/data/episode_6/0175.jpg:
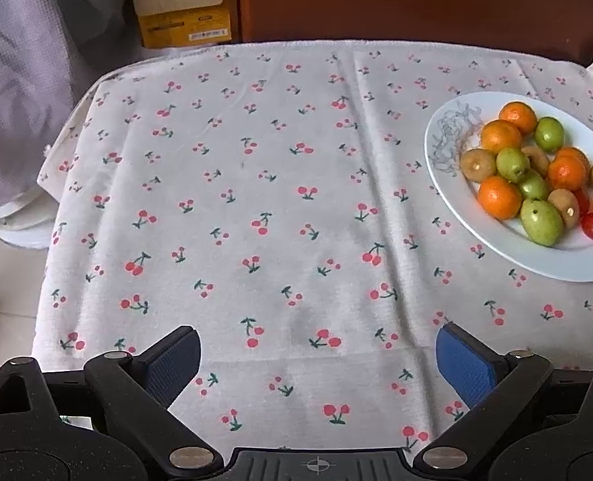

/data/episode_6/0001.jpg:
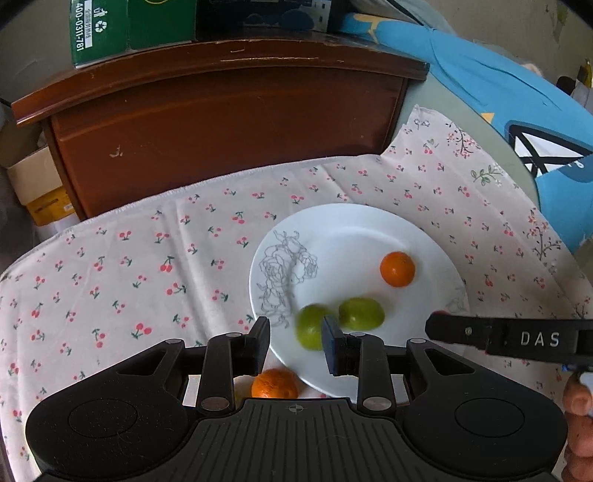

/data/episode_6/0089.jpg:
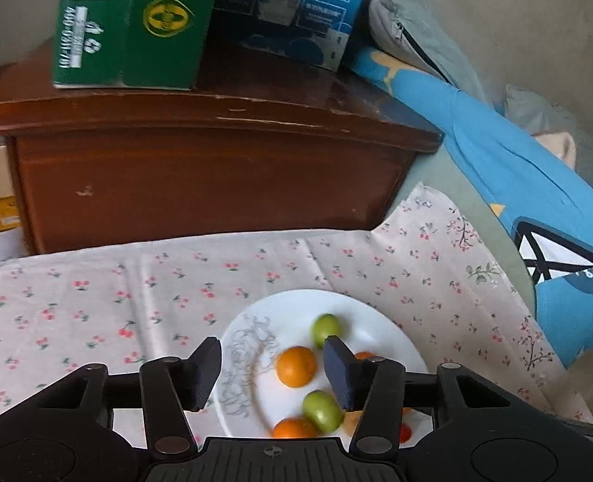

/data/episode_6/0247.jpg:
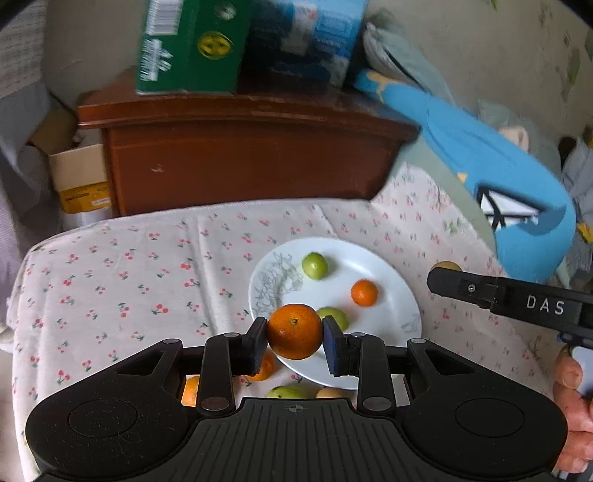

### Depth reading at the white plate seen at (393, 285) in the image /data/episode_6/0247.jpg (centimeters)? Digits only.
34.7

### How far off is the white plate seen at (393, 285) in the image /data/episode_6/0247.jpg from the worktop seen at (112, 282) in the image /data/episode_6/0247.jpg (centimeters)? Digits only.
34.8

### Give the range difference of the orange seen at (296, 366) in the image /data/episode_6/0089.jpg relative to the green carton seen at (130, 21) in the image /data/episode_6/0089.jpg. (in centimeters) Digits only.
7.2

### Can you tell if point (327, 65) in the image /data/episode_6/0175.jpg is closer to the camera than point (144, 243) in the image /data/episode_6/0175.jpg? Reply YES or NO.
NO

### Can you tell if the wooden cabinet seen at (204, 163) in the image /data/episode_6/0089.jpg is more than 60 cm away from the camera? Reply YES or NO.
NO

